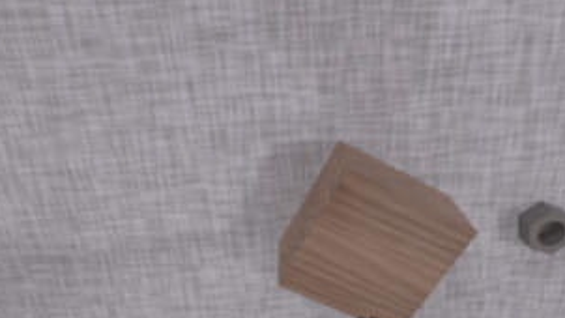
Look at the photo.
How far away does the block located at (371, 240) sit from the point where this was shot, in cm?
About 13 cm.
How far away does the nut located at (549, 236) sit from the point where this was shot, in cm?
About 16 cm.
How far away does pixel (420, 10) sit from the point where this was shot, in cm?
About 13 cm.
